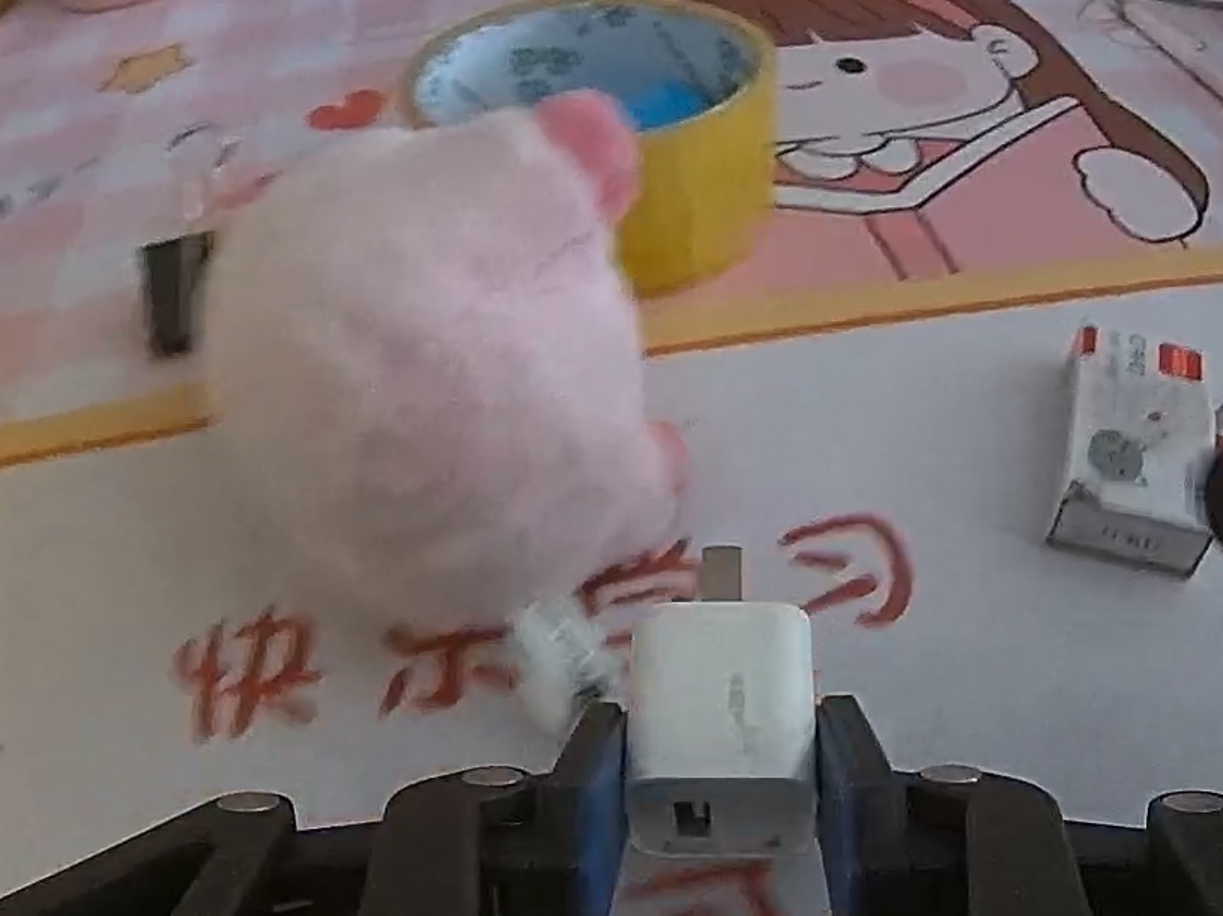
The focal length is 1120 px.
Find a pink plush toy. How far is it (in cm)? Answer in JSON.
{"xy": [421, 338], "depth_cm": 14.4}
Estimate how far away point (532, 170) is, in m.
0.153
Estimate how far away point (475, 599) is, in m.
0.166
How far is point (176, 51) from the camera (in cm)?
34.5
